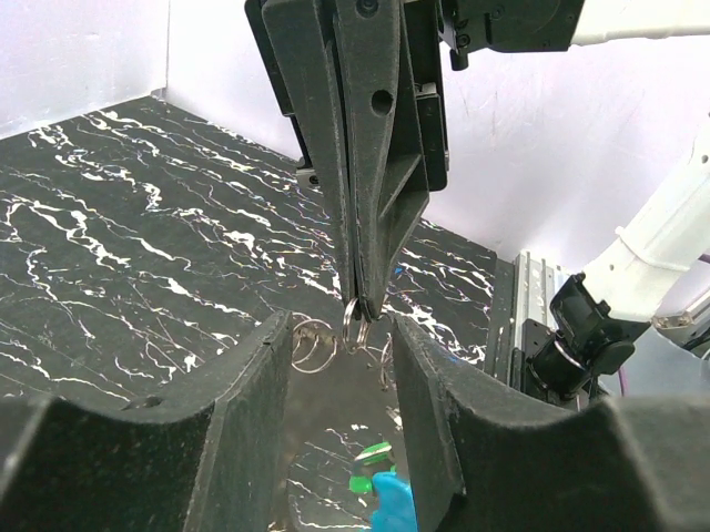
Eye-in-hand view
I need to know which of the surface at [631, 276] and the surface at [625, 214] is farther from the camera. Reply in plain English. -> Comparing the surface at [625, 214] and the surface at [631, 276], the more distant object is the surface at [625, 214].
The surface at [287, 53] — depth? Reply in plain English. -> The camera sees the surface at [287, 53] at a depth of 6.4in.
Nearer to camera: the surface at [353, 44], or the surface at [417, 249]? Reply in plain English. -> Comparing how far the surface at [353, 44] and the surface at [417, 249] are from the camera, the nearer is the surface at [353, 44].
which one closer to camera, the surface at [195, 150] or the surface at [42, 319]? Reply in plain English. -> Between the surface at [195, 150] and the surface at [42, 319], the lens is nearest to the surface at [42, 319].
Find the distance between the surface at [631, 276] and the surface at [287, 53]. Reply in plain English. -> The real-world distance between the surface at [631, 276] and the surface at [287, 53] is approximately 15.7in.
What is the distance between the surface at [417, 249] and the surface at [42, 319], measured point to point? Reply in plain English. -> A straight line from the surface at [417, 249] to the surface at [42, 319] would be 19.3in long.
